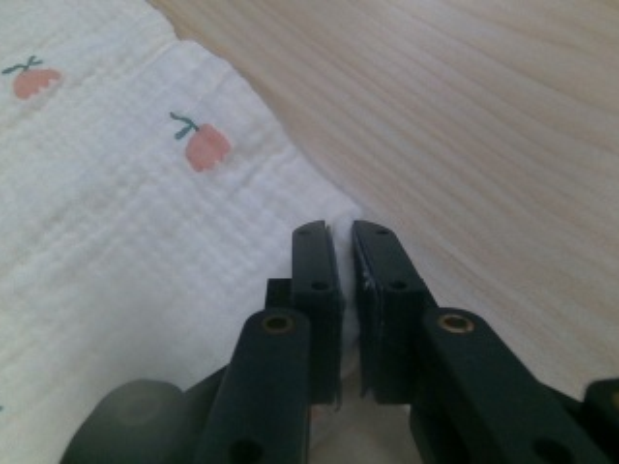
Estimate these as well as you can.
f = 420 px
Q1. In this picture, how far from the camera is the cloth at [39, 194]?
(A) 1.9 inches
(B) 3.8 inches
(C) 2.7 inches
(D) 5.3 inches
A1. D

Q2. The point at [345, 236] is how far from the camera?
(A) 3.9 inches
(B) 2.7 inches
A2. A

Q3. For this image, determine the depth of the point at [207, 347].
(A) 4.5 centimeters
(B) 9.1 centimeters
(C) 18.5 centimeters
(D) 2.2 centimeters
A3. B

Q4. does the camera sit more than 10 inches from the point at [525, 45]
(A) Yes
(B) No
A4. B

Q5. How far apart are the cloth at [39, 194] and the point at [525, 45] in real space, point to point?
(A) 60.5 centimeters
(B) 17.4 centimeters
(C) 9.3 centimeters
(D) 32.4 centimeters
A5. B

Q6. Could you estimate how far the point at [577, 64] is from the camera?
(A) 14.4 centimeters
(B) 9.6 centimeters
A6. A

